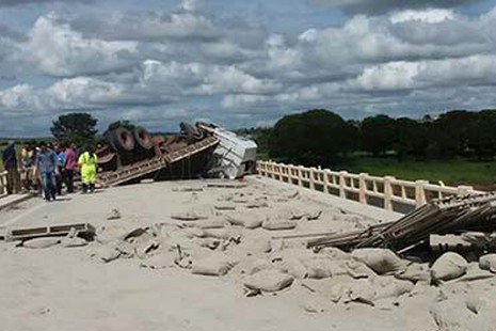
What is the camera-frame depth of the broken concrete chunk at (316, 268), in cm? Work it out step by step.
Edges: (306, 269), (330, 269)
Physical span across the view ≈ 30.3 cm
Span in pixels = 330 − 306 = 24 px
Focal length ≈ 860 px
Distance = focal length × physical span ÷ span in pixels = 860 × 30.3 ÷ 24 = 1085.8 cm
